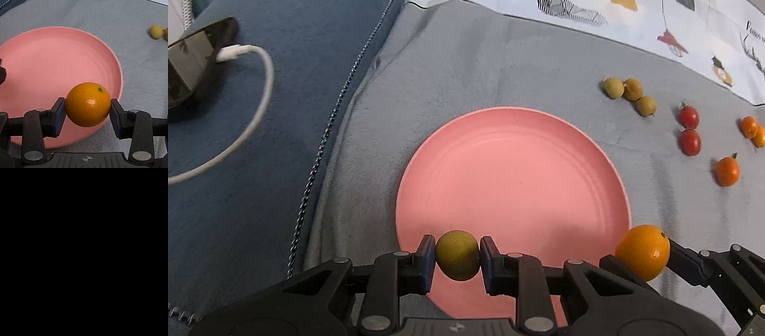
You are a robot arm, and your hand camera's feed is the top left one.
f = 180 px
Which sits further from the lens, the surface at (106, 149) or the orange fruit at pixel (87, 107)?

surface at (106, 149)

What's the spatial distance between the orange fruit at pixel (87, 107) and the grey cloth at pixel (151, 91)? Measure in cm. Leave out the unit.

16

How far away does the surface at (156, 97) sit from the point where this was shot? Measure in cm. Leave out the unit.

25

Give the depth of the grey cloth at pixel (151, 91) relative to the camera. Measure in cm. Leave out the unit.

25

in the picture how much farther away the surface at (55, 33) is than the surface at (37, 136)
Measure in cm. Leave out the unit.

22

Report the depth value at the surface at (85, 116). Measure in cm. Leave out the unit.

13

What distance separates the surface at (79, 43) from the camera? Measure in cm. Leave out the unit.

29

